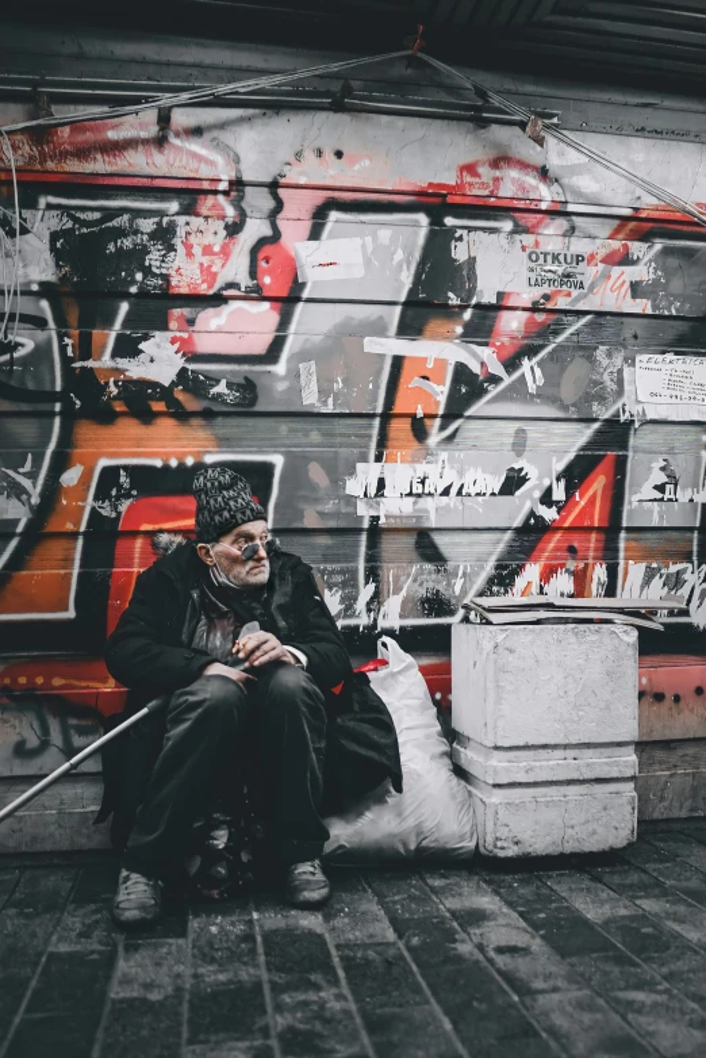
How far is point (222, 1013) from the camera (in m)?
1.843
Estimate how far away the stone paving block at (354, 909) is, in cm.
240.0
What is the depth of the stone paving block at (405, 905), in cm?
256.1
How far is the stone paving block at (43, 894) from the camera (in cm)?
265.8
